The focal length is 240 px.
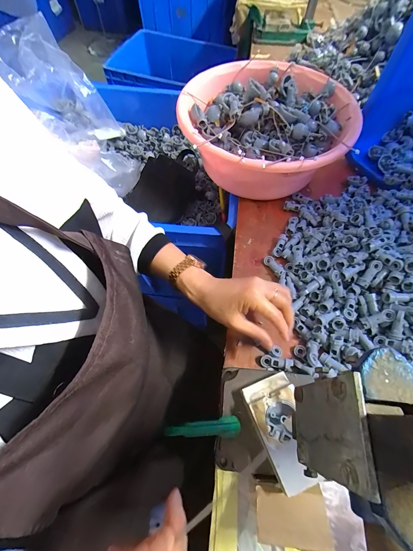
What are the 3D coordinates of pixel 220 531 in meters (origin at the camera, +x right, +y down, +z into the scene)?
(0.017, 0.283, 0.256)

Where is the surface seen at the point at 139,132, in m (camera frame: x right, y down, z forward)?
(-0.216, -0.465, 0.830)

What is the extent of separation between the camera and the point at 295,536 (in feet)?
0.726

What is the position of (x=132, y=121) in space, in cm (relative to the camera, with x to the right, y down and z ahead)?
(-24.5, -51.2, 85.1)

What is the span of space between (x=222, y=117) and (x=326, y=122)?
0.685 feet

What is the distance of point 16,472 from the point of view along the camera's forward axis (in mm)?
167

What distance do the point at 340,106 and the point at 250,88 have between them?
0.647 ft

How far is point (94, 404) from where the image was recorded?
21.0cm

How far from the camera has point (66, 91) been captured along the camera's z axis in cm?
77.2

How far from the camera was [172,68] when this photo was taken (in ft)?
5.172

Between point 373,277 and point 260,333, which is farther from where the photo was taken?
point 373,277

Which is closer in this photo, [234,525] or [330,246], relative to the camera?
[234,525]

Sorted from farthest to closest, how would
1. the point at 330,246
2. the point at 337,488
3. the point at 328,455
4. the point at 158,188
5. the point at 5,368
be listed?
the point at 158,188, the point at 330,246, the point at 337,488, the point at 5,368, the point at 328,455

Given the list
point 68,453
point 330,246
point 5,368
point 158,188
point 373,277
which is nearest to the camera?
point 5,368

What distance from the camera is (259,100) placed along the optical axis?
0.453 metres

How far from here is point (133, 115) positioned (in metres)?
0.842

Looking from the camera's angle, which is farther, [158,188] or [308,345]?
[158,188]

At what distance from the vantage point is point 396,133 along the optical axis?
0.560 metres

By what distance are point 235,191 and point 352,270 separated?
0.260 meters

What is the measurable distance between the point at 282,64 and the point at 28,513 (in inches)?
31.39

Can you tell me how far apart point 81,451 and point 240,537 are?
0.674 ft

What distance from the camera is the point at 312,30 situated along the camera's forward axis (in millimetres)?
918

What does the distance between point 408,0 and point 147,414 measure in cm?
121.5
